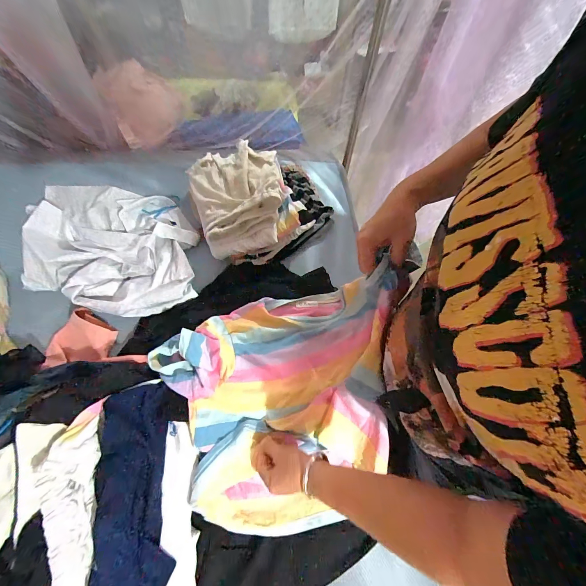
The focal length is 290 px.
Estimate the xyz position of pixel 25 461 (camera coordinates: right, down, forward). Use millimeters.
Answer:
(-407, 257, 436)

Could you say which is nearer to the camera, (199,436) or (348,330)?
(199,436)

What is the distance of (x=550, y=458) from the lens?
13.1 centimetres

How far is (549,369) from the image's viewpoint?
13.7cm

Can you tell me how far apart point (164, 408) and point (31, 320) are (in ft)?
1.38

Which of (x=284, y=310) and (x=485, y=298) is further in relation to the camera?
(x=284, y=310)

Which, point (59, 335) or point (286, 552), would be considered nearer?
point (286, 552)

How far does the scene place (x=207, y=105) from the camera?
1210mm

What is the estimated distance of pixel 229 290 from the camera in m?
0.67

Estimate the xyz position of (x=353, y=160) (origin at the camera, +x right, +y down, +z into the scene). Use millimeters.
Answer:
(213, -464, 1004)

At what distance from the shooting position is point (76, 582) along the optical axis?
38.3cm

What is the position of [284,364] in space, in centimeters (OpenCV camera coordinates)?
(-1.6, 13.9, 55.6)

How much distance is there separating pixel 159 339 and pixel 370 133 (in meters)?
0.87

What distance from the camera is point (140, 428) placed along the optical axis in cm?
48.4

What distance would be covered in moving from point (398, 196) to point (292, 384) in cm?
36.4

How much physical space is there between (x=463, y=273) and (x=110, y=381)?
58.1 cm

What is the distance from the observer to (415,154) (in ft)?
1.93

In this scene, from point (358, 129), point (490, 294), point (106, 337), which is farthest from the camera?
point (358, 129)

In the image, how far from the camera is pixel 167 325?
627mm

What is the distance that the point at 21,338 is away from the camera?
0.64m

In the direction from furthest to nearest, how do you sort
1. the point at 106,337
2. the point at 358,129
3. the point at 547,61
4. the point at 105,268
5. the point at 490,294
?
the point at 358,129 → the point at 105,268 → the point at 106,337 → the point at 547,61 → the point at 490,294

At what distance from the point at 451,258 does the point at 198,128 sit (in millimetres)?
938

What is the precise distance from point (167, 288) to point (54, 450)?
0.34 metres
